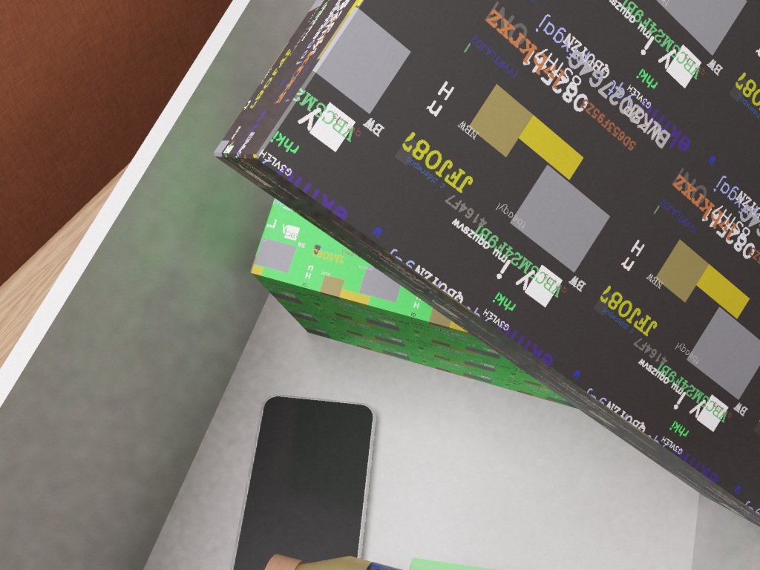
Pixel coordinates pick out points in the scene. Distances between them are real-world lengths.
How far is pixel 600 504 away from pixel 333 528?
0.503ft

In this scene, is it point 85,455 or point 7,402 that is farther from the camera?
point 85,455

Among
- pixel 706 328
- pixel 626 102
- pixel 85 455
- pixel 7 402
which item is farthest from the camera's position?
pixel 85 455

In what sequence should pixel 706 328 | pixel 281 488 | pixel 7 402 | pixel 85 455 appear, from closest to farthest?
pixel 706 328 < pixel 7 402 < pixel 85 455 < pixel 281 488

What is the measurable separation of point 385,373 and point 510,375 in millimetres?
95

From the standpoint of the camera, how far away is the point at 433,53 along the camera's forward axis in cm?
21.3

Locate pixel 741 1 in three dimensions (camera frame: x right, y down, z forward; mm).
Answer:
(100, -78, 241)

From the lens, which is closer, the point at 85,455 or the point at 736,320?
the point at 736,320

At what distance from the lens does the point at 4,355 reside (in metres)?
0.545

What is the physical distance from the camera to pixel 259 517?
480 mm

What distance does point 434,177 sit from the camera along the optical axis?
0.218 metres

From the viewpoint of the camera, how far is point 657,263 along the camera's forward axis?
244mm

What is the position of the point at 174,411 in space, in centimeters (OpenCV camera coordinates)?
(-10.7, 6.6, 45.2)

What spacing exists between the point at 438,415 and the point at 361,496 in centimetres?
7.2

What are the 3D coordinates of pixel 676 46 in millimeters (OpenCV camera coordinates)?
(80, -65, 236)

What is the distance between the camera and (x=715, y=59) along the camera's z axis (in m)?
0.241

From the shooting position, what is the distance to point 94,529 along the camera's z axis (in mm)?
390

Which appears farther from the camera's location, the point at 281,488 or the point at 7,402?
the point at 281,488

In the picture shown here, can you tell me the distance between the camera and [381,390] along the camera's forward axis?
1.756ft

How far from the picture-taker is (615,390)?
0.807 ft

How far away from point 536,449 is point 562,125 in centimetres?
32.3

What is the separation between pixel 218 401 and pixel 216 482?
50 mm

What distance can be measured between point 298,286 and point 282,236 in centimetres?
2.5
